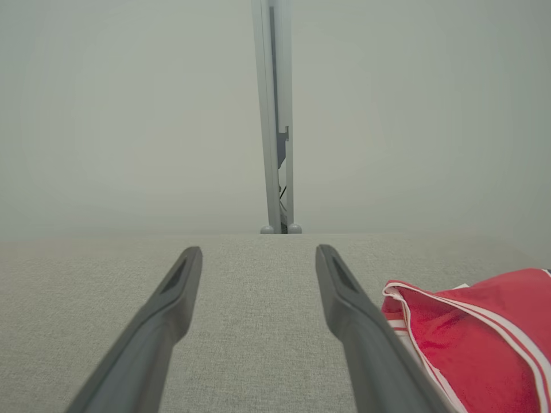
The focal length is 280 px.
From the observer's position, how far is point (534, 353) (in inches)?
7.48

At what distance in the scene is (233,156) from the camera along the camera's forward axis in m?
0.721

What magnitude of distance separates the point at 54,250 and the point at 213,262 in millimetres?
323

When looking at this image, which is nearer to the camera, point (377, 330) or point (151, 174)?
point (377, 330)

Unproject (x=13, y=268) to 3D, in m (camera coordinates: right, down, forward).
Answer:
(-0.442, 0.103, 0.430)

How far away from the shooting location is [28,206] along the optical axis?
0.776m

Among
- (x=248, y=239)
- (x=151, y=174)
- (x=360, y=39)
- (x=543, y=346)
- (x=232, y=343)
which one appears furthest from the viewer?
(x=151, y=174)

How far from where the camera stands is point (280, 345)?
0.264 m

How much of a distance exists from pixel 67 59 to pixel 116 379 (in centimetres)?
83.1

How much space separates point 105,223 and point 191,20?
578 mm

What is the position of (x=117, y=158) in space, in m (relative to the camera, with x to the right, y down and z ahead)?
(-0.414, -0.126, 0.724)

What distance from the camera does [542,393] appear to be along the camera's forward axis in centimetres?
16.9

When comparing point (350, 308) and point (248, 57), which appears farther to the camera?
point (248, 57)

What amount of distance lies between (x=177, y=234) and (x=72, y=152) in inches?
13.67

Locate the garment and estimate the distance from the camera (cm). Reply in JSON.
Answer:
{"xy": [508, 339], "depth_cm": 20.2}

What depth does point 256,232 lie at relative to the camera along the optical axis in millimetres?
798

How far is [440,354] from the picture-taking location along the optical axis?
8.82 inches

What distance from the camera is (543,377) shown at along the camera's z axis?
0.579ft
